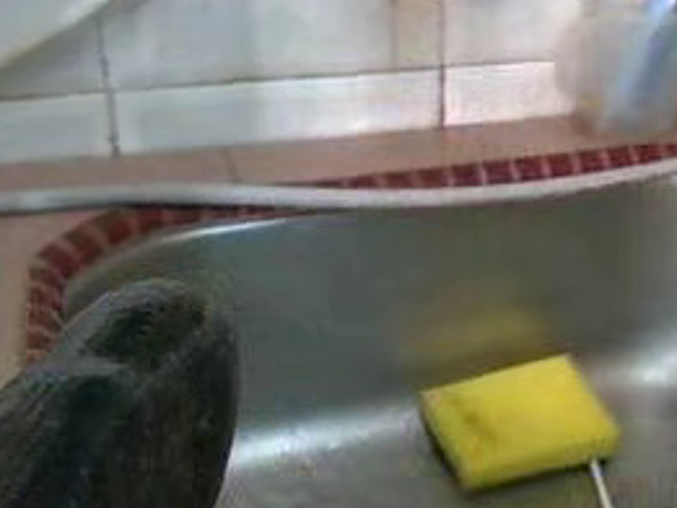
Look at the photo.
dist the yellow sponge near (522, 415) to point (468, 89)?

Roughly 202 mm

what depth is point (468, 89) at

Roughly 634 mm

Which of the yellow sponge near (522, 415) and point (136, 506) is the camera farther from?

The yellow sponge near (522, 415)

